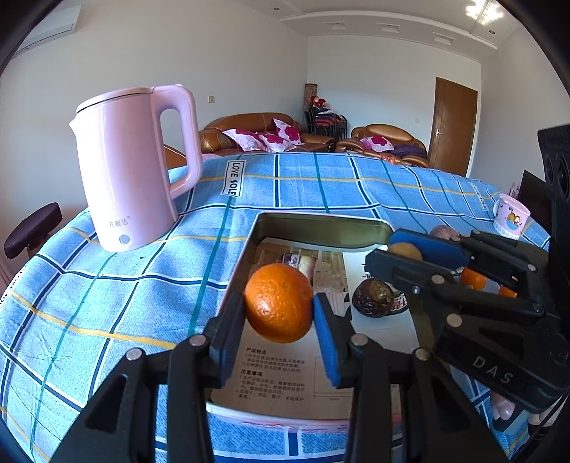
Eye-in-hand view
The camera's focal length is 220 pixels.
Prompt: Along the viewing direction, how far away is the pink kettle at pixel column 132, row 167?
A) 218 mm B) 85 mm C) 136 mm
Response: A)

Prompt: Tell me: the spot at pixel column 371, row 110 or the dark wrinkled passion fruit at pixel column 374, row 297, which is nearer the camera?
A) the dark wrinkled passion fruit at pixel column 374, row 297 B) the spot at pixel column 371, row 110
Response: A)

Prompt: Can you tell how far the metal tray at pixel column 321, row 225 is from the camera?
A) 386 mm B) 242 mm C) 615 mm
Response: B)

